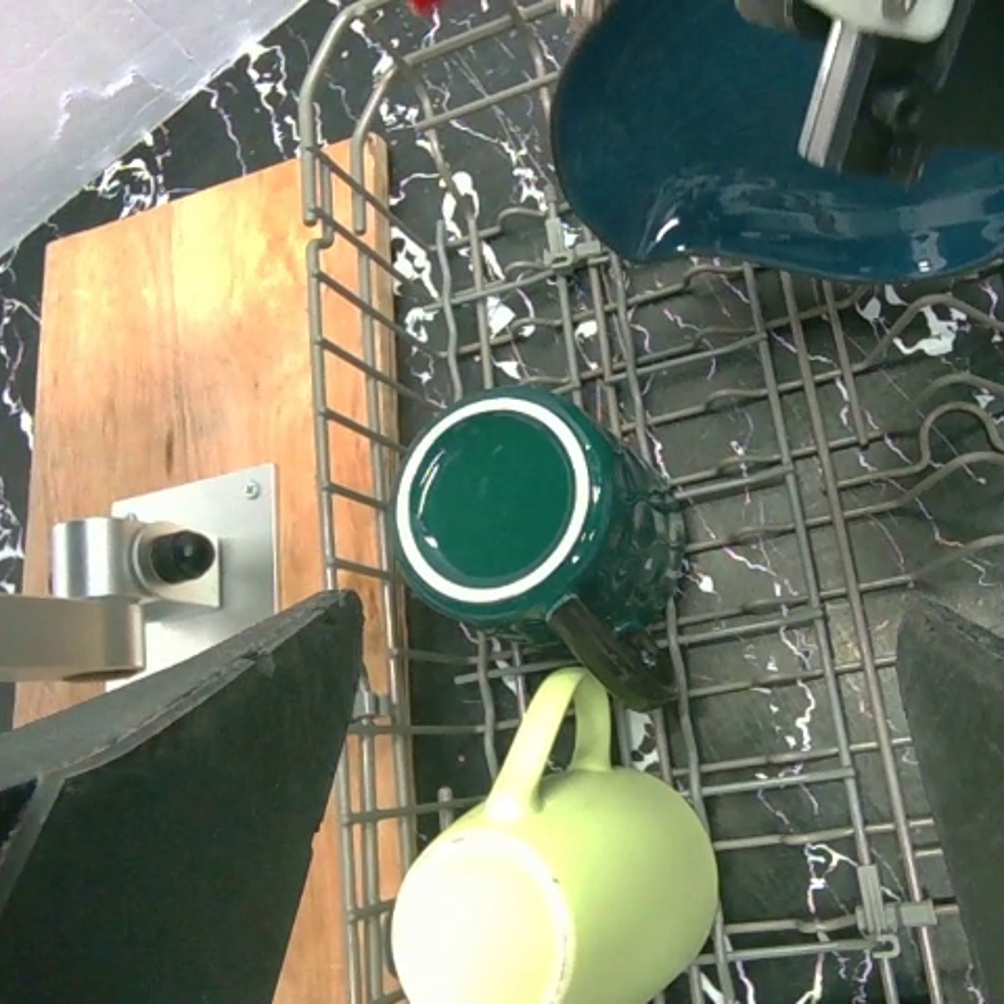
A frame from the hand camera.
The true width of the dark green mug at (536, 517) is 2.8 inches.
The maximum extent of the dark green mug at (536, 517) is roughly 4.4 inches.
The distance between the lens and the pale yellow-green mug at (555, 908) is 9.5 inches.
